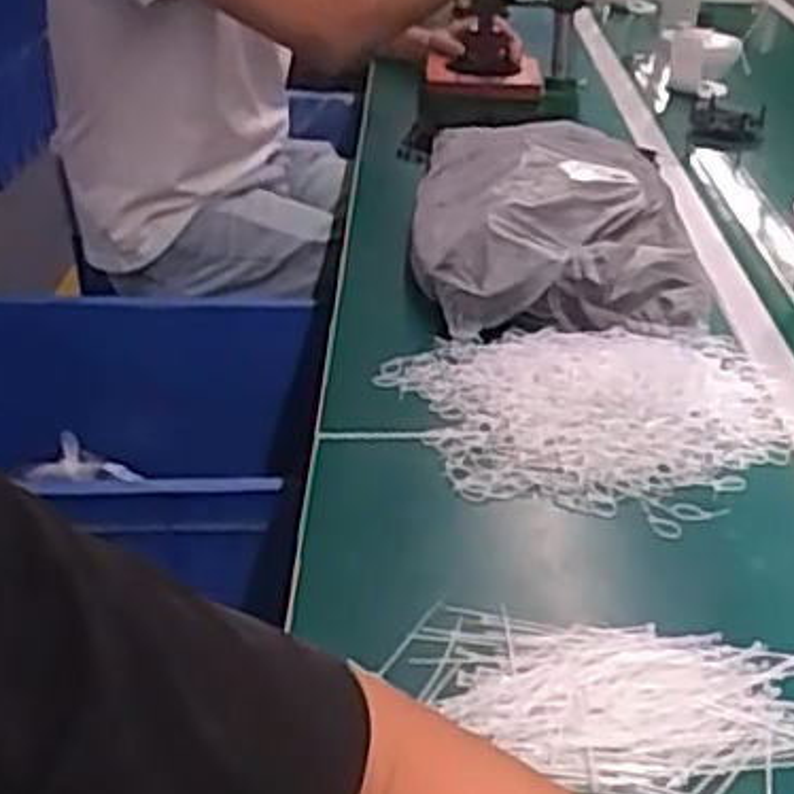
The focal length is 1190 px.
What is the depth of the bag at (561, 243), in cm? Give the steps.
Edge pixels: (409, 267), (702, 267)
Actual size ≈ 27.5 cm
Size in the image = 702 − 409 = 293 px
Depth = focal length × actual size / size in the image = 1190 × 27.5 / 293 = 111.7 cm
